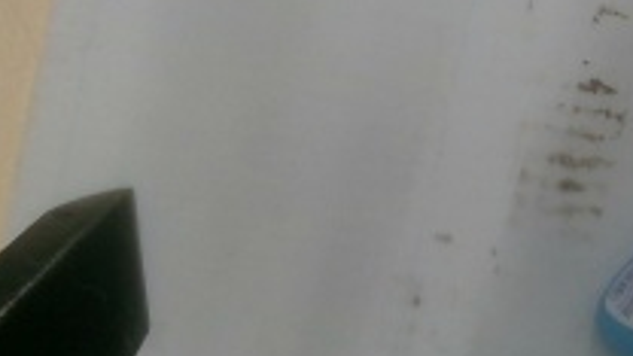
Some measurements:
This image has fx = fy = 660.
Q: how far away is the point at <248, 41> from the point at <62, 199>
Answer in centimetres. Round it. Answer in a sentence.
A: The direct distance between the point at <62, 199> and the point at <248, 41> works out to 12 centimetres.
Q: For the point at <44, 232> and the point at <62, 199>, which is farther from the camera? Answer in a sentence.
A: Between the point at <44, 232> and the point at <62, 199>, the greater distance from the camera belongs to the point at <62, 199>.
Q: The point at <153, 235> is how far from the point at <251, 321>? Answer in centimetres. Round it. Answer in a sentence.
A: The distance from the point at <251, 321> to the point at <153, 235> is 6 centimetres.
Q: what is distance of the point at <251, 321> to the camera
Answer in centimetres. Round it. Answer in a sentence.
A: The camera is separated from the point at <251, 321> by 31 centimetres.
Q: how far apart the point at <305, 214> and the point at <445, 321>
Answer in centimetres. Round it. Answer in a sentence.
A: In the real scene, the point at <305, 214> and the point at <445, 321> are separated by 8 centimetres, point to point.
